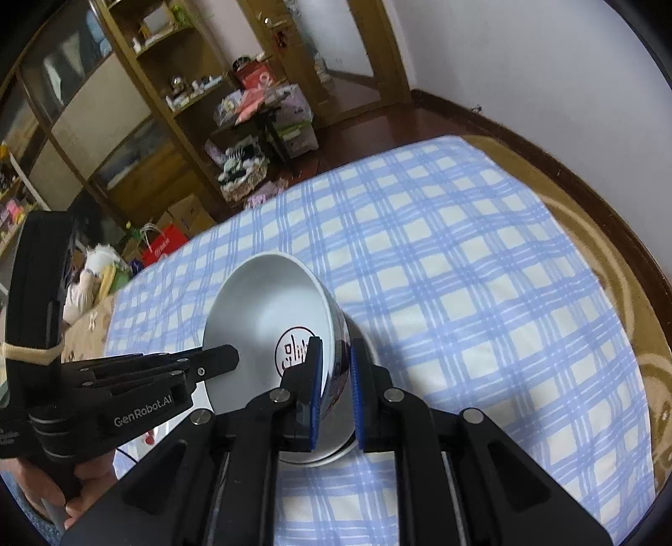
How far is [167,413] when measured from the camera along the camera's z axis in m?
0.083

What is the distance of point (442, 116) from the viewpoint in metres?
1.436

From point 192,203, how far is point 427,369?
1.310 meters

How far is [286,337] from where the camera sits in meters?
0.178

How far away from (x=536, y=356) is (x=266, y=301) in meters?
0.235

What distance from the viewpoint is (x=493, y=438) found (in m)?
0.051

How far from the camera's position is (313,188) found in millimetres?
423

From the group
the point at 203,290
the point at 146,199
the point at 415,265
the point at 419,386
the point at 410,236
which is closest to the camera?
the point at 419,386

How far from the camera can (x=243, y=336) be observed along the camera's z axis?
0.586 feet

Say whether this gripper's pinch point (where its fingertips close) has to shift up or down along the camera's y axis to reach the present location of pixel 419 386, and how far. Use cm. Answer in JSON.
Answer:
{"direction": "down", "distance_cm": 5.5}

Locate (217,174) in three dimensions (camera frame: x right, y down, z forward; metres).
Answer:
(-0.666, -0.591, 1.279)

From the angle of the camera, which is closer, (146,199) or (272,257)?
(272,257)

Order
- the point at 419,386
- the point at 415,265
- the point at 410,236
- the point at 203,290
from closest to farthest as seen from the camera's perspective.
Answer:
the point at 419,386 < the point at 415,265 < the point at 410,236 < the point at 203,290

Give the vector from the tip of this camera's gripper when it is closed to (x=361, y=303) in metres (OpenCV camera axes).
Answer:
(0.026, -0.012, 0.136)

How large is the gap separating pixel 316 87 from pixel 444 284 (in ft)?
6.147

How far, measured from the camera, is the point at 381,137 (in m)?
1.424

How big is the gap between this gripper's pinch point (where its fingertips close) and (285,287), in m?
0.069

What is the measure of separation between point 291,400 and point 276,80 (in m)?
1.815

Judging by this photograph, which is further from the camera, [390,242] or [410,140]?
[410,140]

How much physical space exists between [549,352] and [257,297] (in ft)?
0.840

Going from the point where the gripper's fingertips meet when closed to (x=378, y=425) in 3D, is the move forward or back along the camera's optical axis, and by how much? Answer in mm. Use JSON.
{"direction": "back", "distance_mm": 62}

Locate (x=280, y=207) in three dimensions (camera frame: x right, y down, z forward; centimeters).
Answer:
(-9.4, -12.2, 42.6)

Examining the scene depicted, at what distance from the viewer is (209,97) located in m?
1.060

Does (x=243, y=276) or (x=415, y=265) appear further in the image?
(x=415, y=265)

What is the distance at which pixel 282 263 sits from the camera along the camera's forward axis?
6.64 inches

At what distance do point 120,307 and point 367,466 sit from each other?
0.642 m

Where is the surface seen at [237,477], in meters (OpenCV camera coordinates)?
(-0.022, 0.045, 0.043)
